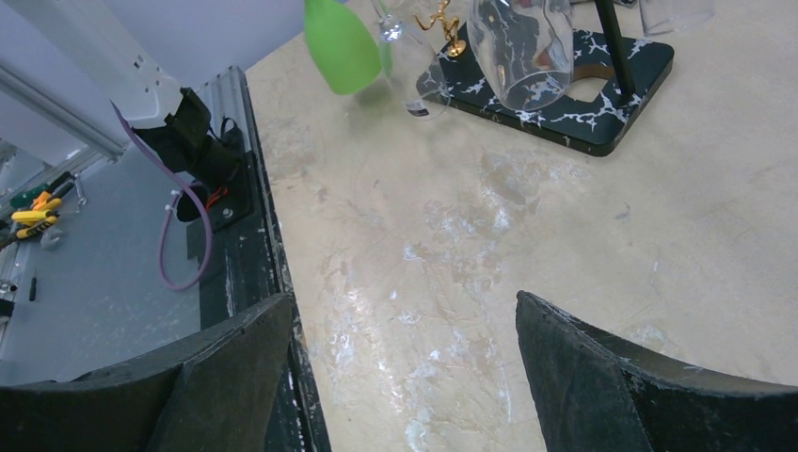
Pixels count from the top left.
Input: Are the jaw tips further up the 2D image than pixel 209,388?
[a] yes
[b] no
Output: [a]
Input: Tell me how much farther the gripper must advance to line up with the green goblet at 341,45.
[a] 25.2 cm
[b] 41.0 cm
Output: [b]
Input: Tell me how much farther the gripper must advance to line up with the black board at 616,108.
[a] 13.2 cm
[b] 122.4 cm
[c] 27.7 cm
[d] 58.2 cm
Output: [c]
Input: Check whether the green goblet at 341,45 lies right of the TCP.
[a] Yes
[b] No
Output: [b]
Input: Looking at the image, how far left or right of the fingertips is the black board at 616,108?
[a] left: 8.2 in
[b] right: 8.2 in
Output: [b]
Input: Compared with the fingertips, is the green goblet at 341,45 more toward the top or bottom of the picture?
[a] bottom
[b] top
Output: [b]
